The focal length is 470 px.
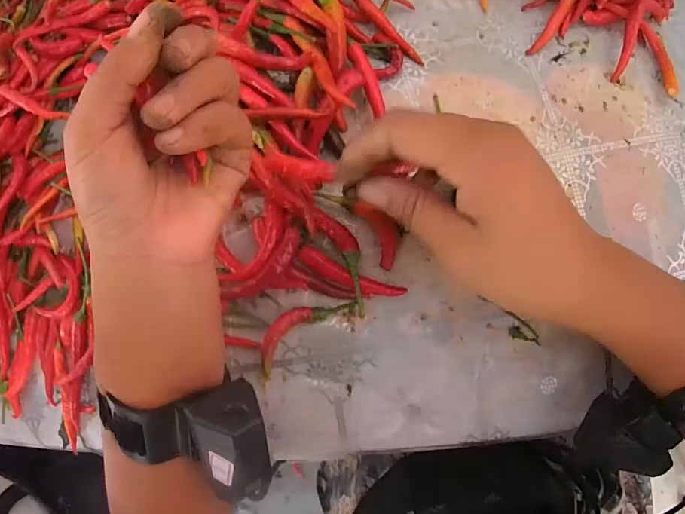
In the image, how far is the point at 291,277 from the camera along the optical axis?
0.853 feet

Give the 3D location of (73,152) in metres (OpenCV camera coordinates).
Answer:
(-0.102, -0.043, 0.155)

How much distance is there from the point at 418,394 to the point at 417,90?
0.592 feet

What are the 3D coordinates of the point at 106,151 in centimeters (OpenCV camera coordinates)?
(-8.8, -4.2, 15.7)

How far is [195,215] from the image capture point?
190 millimetres

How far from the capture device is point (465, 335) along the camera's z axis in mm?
258

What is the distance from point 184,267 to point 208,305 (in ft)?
0.080

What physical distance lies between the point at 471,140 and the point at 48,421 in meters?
0.349

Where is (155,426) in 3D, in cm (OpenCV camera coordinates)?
(-8.9, 8.2, 20.1)

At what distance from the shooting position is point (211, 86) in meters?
0.172

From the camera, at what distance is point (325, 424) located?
263 mm

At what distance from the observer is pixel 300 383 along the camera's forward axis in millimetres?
268

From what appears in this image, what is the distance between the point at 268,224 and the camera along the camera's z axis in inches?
10.41

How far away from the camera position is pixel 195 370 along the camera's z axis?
210mm

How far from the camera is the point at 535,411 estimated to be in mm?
250
